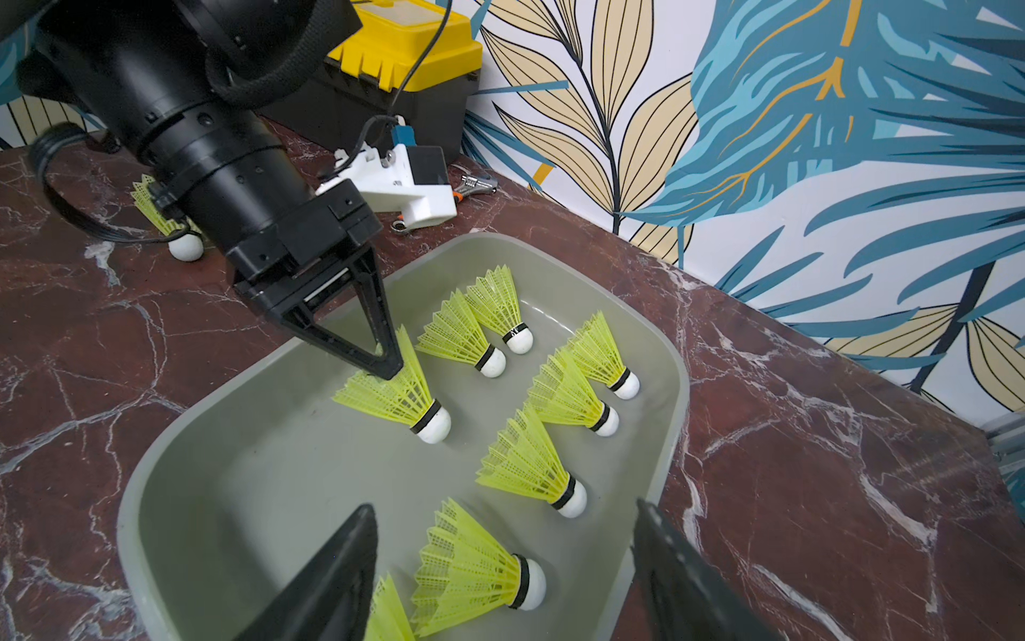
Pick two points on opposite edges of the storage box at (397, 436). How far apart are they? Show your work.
Actual span ≈ 33.2 cm
Opposite edges: (158, 436), (677, 436)
Apparent span = 677 - 158 = 519 px
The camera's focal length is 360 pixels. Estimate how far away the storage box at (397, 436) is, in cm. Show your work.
Distance = focal length * actual span / apparent span = 360 * 33.2 / 519 = 23.0 cm
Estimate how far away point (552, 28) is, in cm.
48.5
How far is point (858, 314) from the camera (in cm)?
47.3
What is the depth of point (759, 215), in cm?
47.3
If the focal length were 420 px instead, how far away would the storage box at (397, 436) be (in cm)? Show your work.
Distance = focal length * actual span / apparent span = 420 * 33.2 / 519 = 26.9 cm
